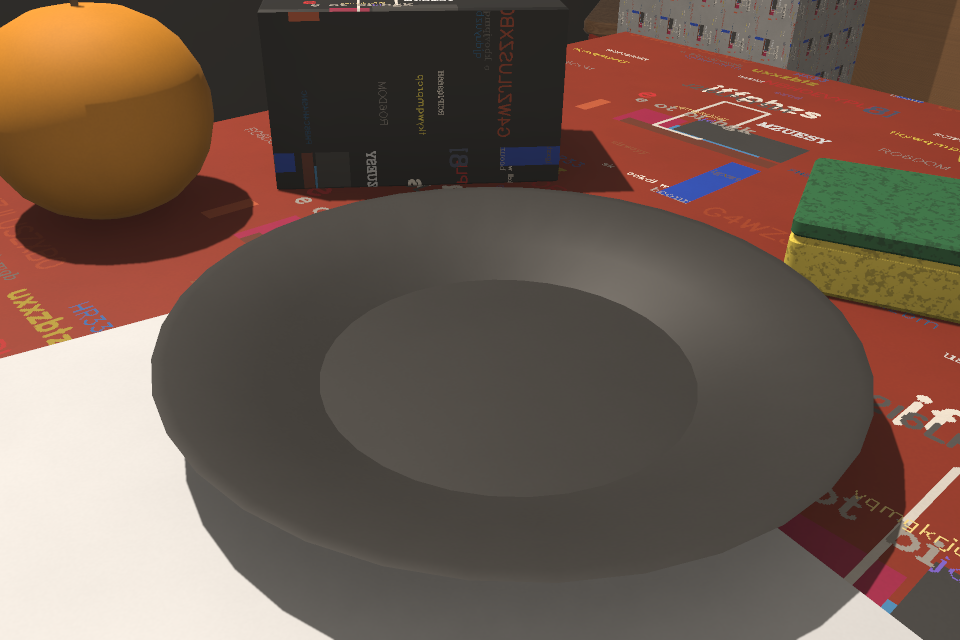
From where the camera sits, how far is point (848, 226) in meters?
0.263

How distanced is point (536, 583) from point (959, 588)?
0.085m

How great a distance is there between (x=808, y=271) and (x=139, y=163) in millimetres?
219

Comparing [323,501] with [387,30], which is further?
[387,30]

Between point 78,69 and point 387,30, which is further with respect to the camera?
point 387,30

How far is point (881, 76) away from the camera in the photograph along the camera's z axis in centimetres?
199.0

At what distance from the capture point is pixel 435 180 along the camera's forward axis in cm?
34.8

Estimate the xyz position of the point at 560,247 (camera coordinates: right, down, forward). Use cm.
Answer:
(2.6, -2.3, 27.7)

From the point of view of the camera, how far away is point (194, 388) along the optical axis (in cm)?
19.7

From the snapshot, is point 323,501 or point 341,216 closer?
point 323,501

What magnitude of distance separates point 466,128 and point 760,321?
152 millimetres

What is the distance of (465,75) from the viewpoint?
0.328 metres

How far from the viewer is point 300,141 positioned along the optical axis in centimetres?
33.3

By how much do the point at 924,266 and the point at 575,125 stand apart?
0.197 metres

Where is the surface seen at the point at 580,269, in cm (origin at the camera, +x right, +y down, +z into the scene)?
(3.1, -1.6, 27.1)

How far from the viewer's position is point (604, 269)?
0.269 m

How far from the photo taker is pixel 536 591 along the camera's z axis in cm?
17.0
